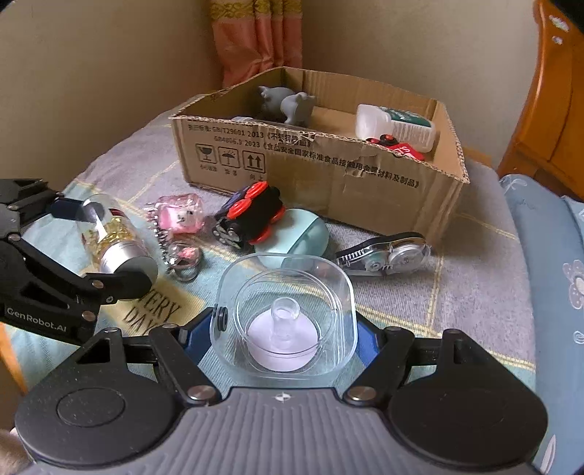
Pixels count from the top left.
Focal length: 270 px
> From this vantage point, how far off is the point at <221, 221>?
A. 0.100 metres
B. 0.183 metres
B.
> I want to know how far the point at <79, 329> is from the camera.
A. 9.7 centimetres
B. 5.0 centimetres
A.
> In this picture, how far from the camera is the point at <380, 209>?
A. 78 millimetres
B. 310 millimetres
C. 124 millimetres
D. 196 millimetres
D.
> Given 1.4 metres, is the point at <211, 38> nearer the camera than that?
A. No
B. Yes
B.
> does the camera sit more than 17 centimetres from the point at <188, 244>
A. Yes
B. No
A.
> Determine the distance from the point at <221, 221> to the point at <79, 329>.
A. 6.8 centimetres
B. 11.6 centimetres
B.
